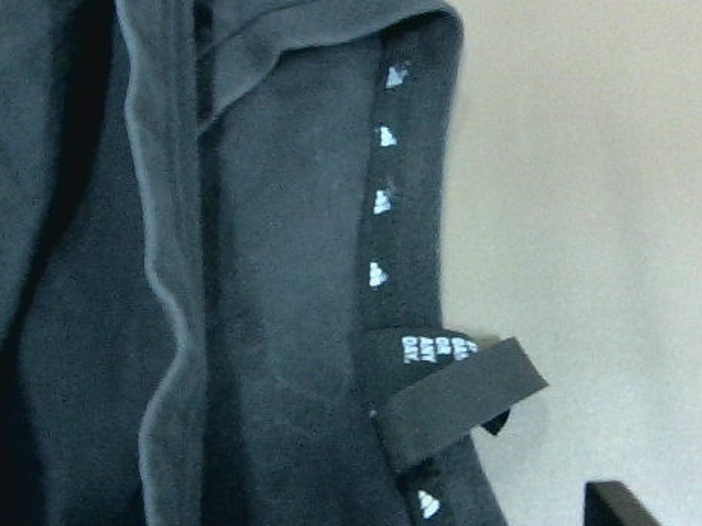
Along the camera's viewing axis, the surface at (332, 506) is 19.5 cm out.
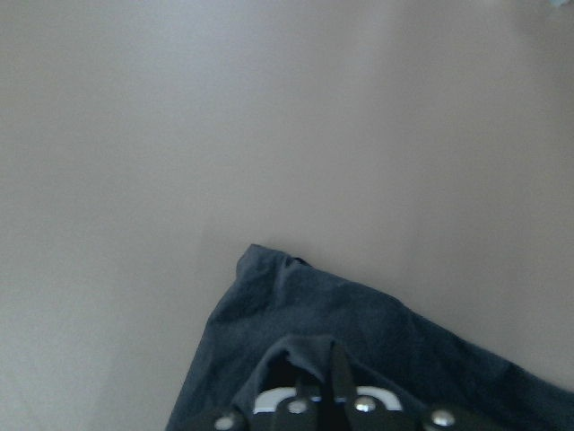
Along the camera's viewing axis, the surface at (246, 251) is 28.7 cm out.
